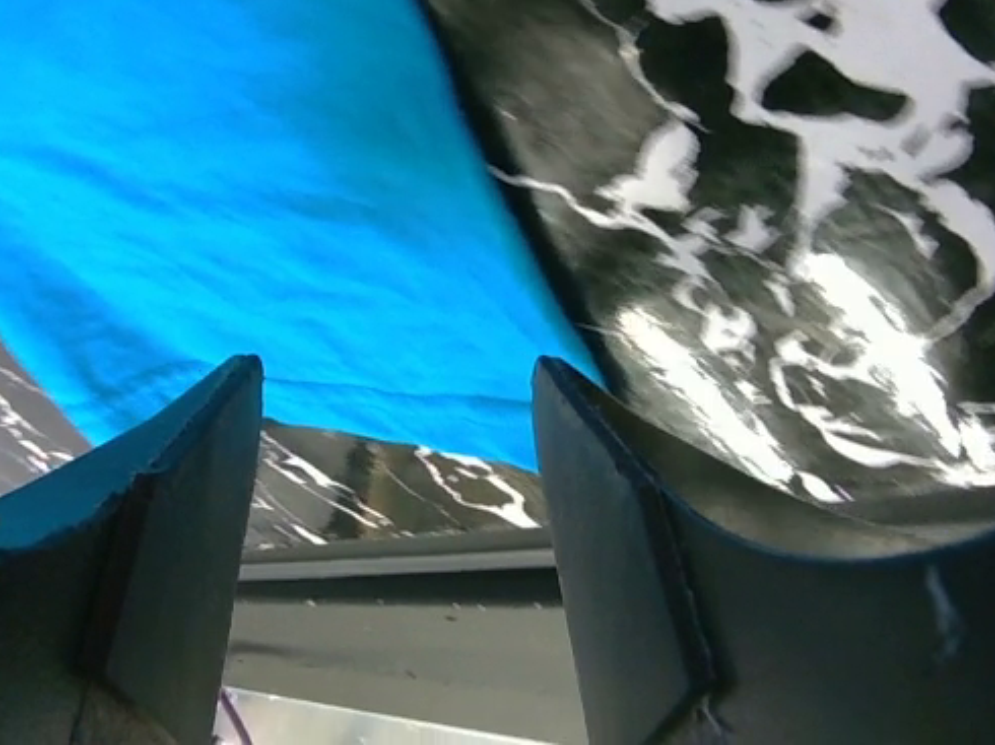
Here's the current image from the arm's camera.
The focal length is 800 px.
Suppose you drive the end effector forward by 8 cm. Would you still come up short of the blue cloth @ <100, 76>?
No
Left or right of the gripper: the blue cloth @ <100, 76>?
Left
